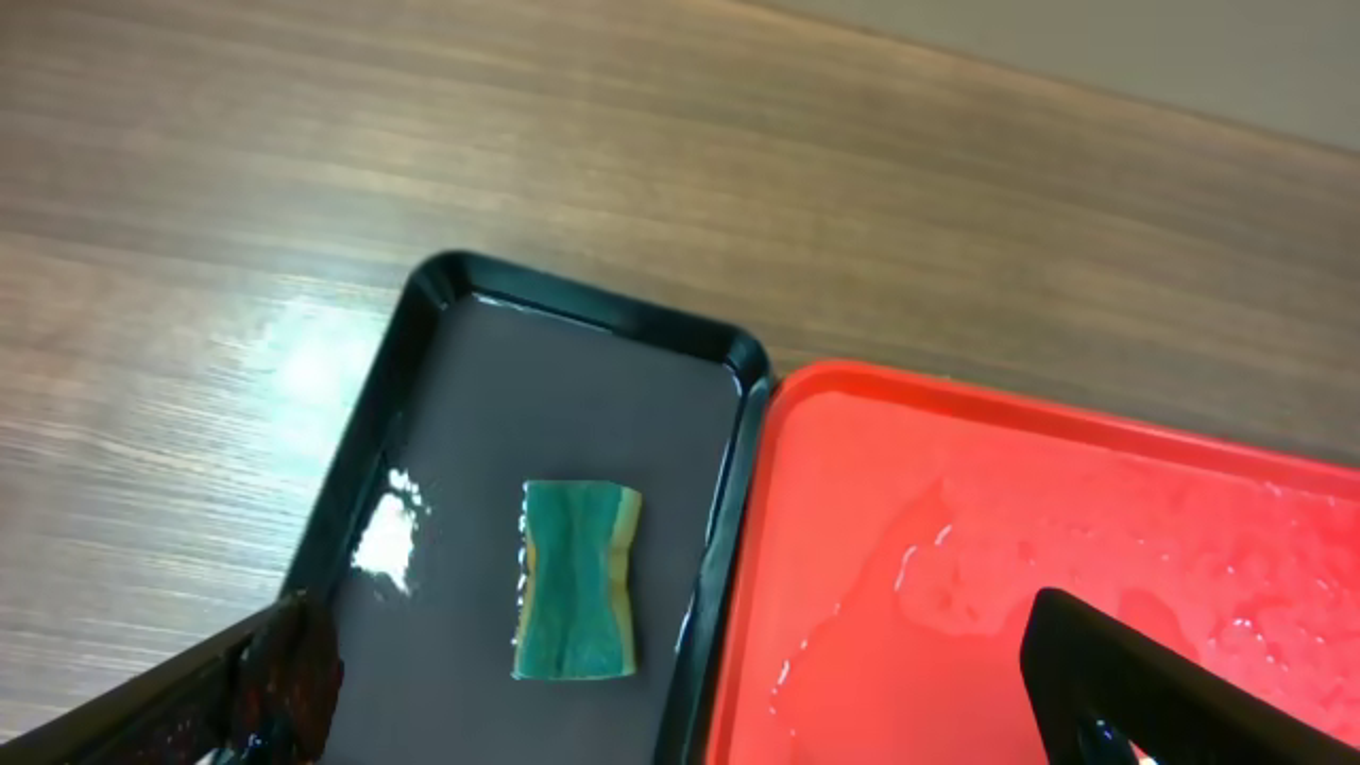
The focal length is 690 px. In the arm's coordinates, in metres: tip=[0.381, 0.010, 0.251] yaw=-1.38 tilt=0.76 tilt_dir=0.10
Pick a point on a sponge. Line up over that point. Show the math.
Sponge: pixel (579, 579)
Going straight down, the gripper lands at: (633, 608)
Offset right in the image ≈ -0.025 m
Offset up in the image ≈ 0.013 m
Image right, in the arm's axes = (cos(yaw), sin(yaw)) = (cos(-1.38), sin(-1.38)) = (0.190, -0.982)
Image up, in the arm's axes = (-sin(yaw), cos(yaw)) = (0.982, 0.190)
Move = offset right * image right + offset up * image up = -0.025 * (0.190, -0.982) + 0.013 * (0.982, 0.190) = (0.008, 0.027) m
New position = tip + move = (0.381, 0.010) + (0.008, 0.027) = (0.389, 0.037) m
Distance to move = sqrt(0.008^2 + 0.027^2) = 0.028 m
Already lined up (within 0.02 m)? 0.028 >= 0.02, so no
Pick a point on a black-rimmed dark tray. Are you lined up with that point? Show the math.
Black-rimmed dark tray: pixel (426, 489)
Going straight down, the gripper lands at: (633, 608)
Offset right in the image ≈ -0.106 m
Offset up in the image ≈ 0.056 m
Image right, in the arm's axes = (cos(yaw), sin(yaw)) = (cos(-1.38), sin(-1.38)) = (0.190, -0.982)
Image up, in the arm's axes = (-sin(yaw), cos(yaw)) = (0.982, 0.190)
Move = offset right * image right + offset up * image up = -0.106 * (0.190, -0.982) + 0.056 * (0.982, 0.190) = (0.035, 0.115) m
New position = tip + move = (0.381, 0.010) + (0.035, 0.115) = (0.416, 0.125) m
Distance to move = sqrt(0.035^2 + 0.115^2) = 0.120 m
Lined up (within 0.02 m)? 0.120 >= 0.02, so no
